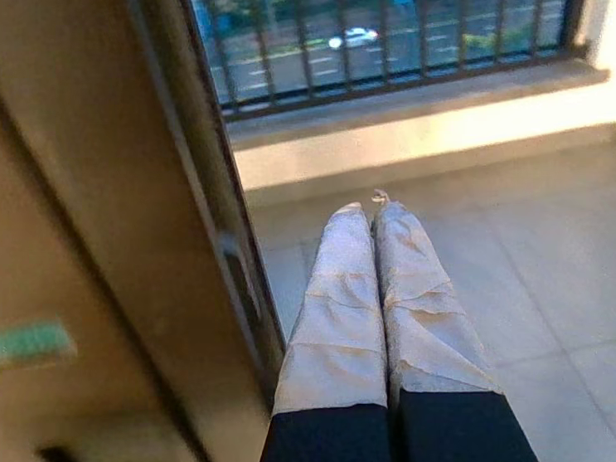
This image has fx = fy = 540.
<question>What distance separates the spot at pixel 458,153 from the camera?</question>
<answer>Approx. 75.7 inches.</answer>
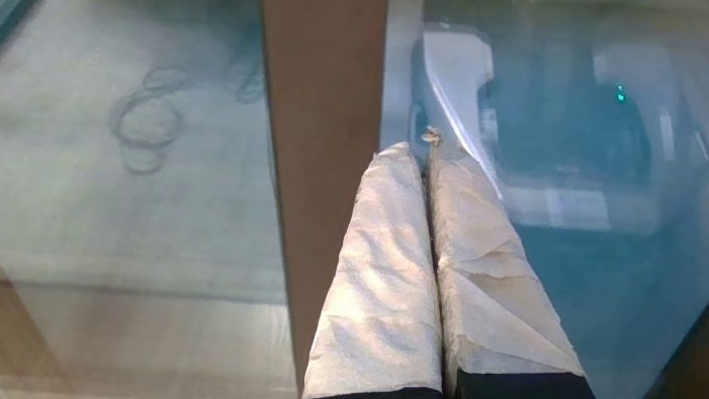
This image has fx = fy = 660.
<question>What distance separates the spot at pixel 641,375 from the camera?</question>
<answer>Approx. 37.2 inches.</answer>
